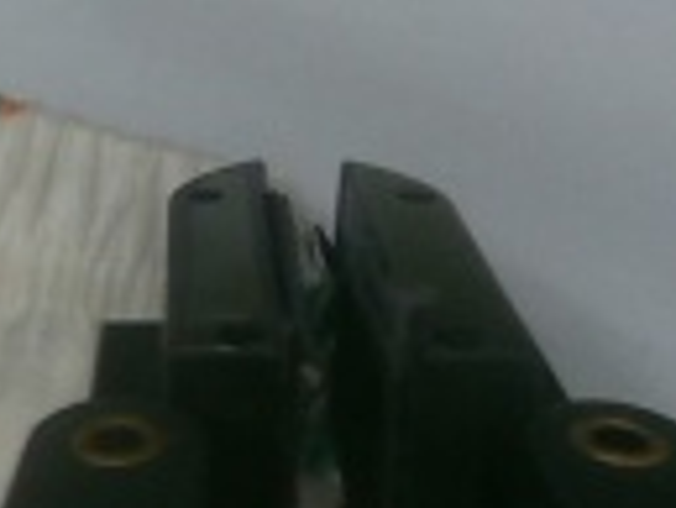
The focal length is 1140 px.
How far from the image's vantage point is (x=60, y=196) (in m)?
0.117

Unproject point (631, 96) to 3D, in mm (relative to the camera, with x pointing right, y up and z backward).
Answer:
(38, 21, -158)

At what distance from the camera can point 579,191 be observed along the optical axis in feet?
0.494

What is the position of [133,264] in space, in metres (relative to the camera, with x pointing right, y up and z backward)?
(-0.021, -0.001, -0.116)

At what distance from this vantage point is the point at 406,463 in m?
0.077

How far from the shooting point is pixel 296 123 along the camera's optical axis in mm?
150

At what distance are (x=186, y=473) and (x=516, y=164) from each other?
0.306ft

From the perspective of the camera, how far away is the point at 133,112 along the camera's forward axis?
0.148 m

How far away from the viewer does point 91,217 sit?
0.384 ft

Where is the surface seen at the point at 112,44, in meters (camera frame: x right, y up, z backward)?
(-0.031, 0.029, -0.152)

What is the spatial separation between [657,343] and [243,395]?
0.263ft

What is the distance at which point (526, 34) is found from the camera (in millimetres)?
160

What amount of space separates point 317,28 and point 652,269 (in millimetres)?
54

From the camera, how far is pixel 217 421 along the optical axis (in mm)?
77

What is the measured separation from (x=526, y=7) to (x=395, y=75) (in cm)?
2.2

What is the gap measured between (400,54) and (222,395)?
8.9 centimetres

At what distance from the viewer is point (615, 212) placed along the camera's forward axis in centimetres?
15.0
